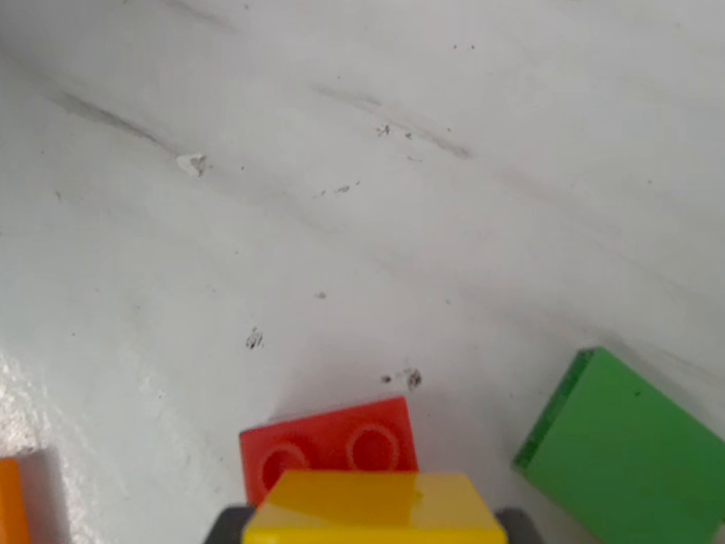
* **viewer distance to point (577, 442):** 5.9 in
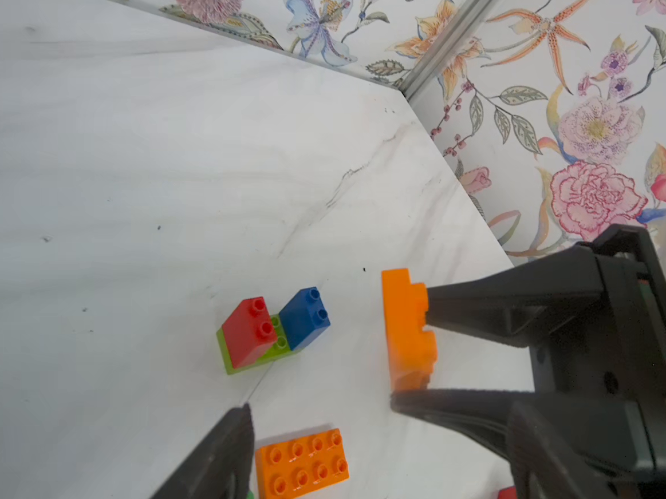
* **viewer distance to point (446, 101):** 31.0 in
